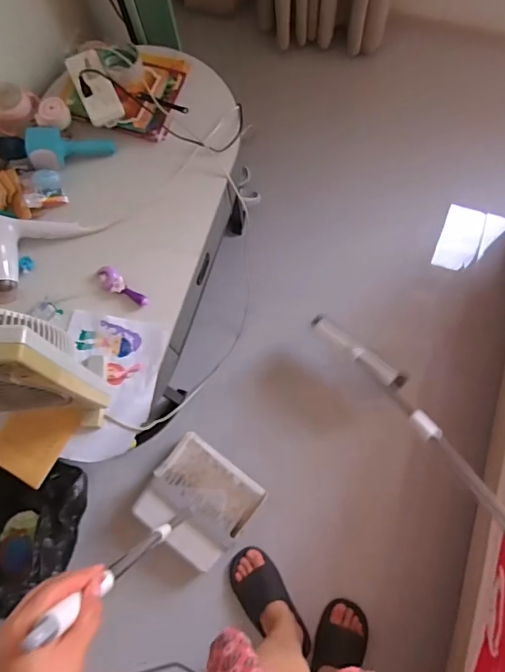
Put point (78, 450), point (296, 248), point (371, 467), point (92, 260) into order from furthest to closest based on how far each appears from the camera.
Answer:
point (296, 248)
point (371, 467)
point (92, 260)
point (78, 450)

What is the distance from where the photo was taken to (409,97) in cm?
218.7

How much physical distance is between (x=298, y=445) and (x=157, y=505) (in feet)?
2.50

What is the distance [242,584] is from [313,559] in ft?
2.21

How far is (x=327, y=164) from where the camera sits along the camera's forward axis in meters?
2.42

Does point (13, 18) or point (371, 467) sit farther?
point (371, 467)

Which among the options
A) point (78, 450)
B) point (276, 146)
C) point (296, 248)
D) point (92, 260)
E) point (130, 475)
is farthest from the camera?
point (296, 248)

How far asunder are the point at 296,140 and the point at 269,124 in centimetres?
16.0

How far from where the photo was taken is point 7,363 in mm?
632

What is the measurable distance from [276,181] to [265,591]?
6.073 ft

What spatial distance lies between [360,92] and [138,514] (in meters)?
1.97

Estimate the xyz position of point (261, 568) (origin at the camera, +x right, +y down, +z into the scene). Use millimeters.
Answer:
(22, 583, 1206)

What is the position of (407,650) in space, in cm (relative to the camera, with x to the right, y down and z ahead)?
(50.7, 102.9, 157.5)

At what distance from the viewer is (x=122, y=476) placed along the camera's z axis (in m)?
1.35

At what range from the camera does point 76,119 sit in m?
1.11

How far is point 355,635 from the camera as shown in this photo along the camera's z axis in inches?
45.23

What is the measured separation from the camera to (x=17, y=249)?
101.9 centimetres

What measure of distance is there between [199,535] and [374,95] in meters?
1.99

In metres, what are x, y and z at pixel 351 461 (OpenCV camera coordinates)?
(0.363, 0.462, 1.772)

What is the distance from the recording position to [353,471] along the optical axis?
69.57 inches

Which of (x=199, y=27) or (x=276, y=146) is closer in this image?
(x=199, y=27)

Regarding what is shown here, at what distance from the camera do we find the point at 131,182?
111.2cm
